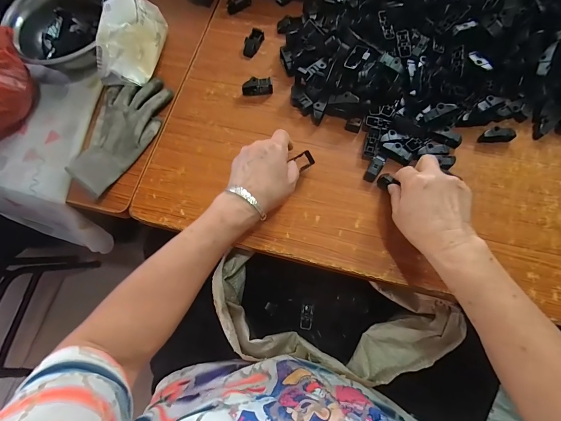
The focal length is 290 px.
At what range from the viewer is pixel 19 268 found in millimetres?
743

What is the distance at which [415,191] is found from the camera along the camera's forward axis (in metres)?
0.335

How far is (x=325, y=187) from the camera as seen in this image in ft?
1.449

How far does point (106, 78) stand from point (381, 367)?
0.640m

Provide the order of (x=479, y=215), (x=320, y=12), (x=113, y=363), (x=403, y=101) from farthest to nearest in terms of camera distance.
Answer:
(x=320, y=12) → (x=403, y=101) → (x=479, y=215) → (x=113, y=363)

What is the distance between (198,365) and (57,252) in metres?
0.661

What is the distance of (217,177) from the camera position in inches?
17.88

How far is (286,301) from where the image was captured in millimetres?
564

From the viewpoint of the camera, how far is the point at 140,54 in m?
0.482

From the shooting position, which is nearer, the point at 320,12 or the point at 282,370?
the point at 282,370

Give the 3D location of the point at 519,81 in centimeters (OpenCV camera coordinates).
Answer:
(36.2, -19.5, 44.5)

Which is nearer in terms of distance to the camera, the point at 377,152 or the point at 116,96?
the point at 377,152

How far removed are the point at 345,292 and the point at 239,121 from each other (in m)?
0.383

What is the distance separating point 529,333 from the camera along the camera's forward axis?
259 mm

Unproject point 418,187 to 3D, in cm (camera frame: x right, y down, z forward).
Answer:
(15.7, -2.6, 33.5)

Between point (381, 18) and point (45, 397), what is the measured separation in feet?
1.995

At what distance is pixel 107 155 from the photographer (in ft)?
1.462

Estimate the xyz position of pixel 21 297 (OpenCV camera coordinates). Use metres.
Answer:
(-0.674, 0.226, 0.764)

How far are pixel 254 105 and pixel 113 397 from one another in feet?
1.405

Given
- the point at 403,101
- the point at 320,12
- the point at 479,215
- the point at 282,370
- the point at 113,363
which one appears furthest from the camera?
the point at 320,12

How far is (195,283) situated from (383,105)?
38.1 cm

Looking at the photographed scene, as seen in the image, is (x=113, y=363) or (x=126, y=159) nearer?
(x=113, y=363)

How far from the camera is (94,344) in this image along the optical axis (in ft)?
0.921
